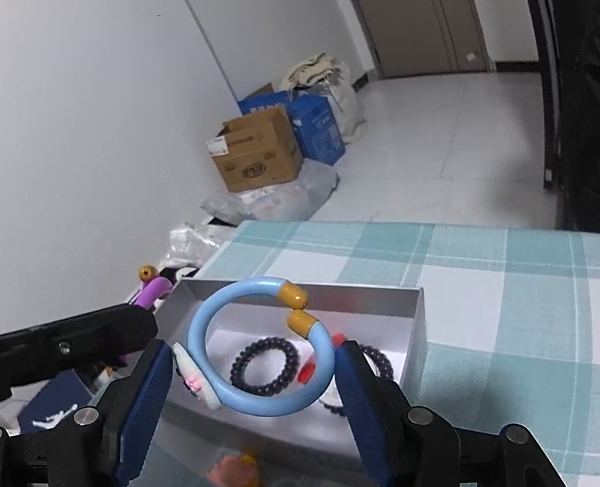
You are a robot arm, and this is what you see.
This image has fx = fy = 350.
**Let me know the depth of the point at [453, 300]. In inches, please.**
9.4

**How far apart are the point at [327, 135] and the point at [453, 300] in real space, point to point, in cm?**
122.8

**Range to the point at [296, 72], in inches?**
53.5

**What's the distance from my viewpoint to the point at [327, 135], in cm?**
137.0

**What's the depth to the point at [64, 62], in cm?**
73.6

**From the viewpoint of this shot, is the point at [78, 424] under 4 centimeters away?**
Nope

